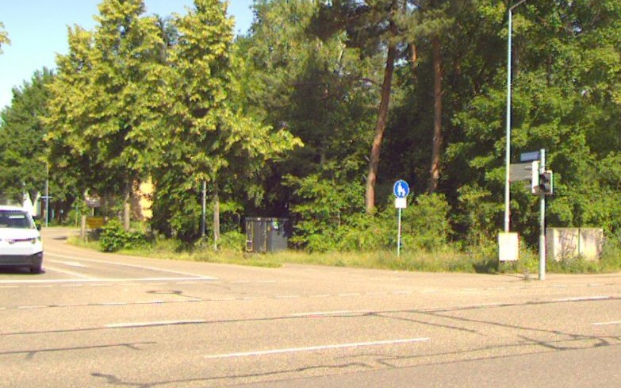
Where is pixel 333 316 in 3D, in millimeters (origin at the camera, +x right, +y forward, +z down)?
(320, 11167, 1674)

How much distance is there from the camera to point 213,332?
31.5 ft

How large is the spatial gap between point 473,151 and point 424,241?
3725 mm

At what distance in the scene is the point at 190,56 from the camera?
29.1m

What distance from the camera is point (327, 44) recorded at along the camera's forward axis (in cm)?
4281

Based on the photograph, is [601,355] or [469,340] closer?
[601,355]

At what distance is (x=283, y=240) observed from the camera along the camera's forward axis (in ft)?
124

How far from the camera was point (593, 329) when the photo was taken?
9.92 metres

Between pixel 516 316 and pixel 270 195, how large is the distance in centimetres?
3269

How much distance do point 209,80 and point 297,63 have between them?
1079 cm

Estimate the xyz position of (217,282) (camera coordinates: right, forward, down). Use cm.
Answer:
(-208, 1732, 189)

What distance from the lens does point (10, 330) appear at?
31.0ft

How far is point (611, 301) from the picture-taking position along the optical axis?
13491mm

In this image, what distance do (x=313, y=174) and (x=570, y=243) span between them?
14213 mm

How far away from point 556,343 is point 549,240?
18208 mm

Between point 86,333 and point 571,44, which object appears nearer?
point 86,333

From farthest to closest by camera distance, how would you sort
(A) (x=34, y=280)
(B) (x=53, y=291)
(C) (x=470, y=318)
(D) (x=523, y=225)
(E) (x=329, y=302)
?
(D) (x=523, y=225) → (A) (x=34, y=280) → (B) (x=53, y=291) → (E) (x=329, y=302) → (C) (x=470, y=318)

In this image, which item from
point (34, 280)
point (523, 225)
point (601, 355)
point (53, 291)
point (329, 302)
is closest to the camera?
point (601, 355)

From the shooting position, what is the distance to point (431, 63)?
34.1 m

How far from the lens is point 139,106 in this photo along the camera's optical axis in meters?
38.3

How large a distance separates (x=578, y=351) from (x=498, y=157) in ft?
71.6

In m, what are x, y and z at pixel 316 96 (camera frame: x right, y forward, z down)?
(0.27, 40.38, -4.83)

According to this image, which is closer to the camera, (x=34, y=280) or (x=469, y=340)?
(x=469, y=340)
